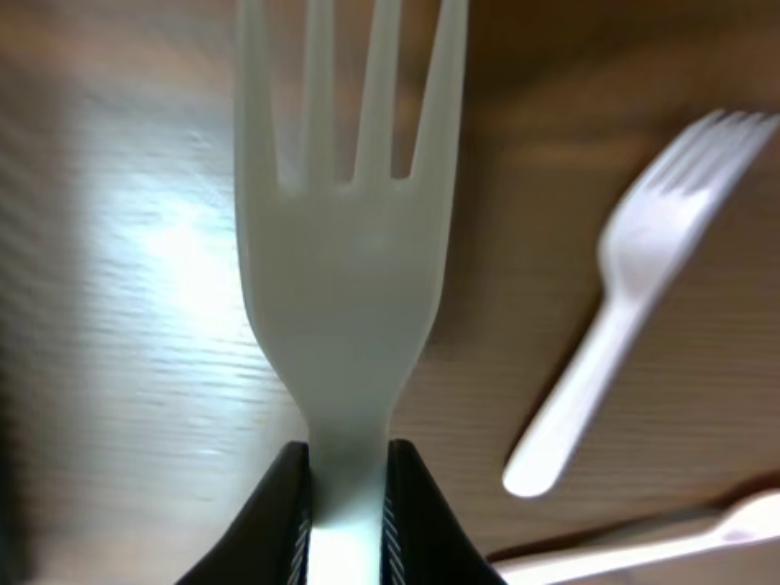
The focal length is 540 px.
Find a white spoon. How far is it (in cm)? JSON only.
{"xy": [779, 513], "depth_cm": 22.7}
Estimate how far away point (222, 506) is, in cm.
23.0
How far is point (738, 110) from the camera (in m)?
0.14
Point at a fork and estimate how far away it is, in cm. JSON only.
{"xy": [672, 199], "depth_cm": 15.1}
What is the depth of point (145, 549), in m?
0.25
